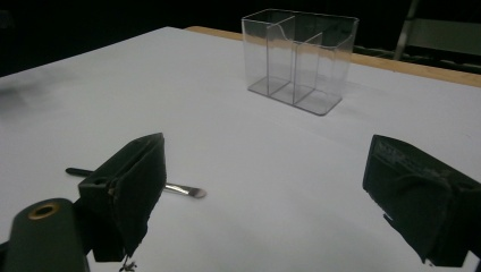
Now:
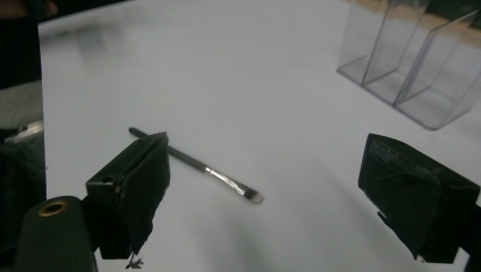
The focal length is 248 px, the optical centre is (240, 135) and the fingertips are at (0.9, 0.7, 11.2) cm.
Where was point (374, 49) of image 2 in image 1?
[268, 70]
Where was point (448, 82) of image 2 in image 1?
[324, 83]
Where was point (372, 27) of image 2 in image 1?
[263, 56]
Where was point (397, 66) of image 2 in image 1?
[290, 79]
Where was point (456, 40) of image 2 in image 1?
[317, 55]
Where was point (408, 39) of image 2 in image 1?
[291, 60]
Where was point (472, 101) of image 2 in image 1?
[342, 92]
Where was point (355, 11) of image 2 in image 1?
[248, 46]
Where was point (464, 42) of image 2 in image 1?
[322, 56]
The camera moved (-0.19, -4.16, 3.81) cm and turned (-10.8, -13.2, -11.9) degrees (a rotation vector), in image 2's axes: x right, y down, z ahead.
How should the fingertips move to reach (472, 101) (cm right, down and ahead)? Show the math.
Match in image 1: (342, 92)
Lens distortion: small
Corrected for the turn = (342, 92) rotated by (10.8, 13.2, 11.9) degrees = (438, 65)
Parallax in y = 65 - 101 = -36 px
Pixels from centre = 65 - 135 = -70 px
Depth = (focal length * move down - pixels from centre * move ahead) / parallax = (248 * (-4.16) - (-70) * 3.81) / (-36) = (-1031.68 - (-266.7)) / (-36) = -764.98 / (-36) = 21.2 cm
Right of the camera ~ 20.1 cm
Down from the camera ~ -3.0 cm
Offset = (right, down, depth) - fingertips = (20.1, -3.0, 21.2) - (0.9, 0.7, 11.2) = (19.2, -3.7, 10.0) cm
Between the fingers? no
